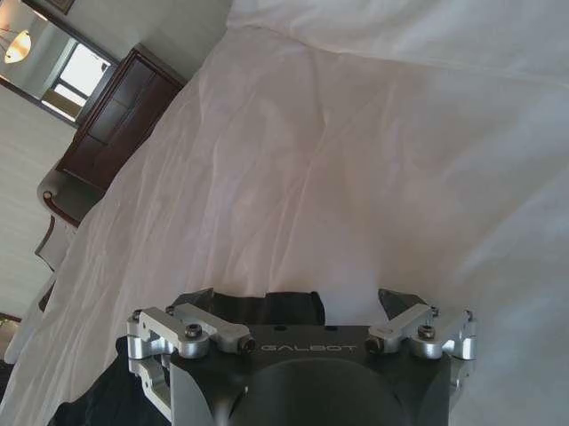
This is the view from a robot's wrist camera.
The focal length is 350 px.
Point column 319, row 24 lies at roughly 0.53 m from the camera.
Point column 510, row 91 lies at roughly 0.21 m from the camera.
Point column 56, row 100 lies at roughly 2.91 m from the camera.
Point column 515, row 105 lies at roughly 0.20 m from the camera.
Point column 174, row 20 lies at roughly 2.88 m from the camera.
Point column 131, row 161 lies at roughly 1.32 m from the camera.
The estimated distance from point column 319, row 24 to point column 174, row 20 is 2.87 m.
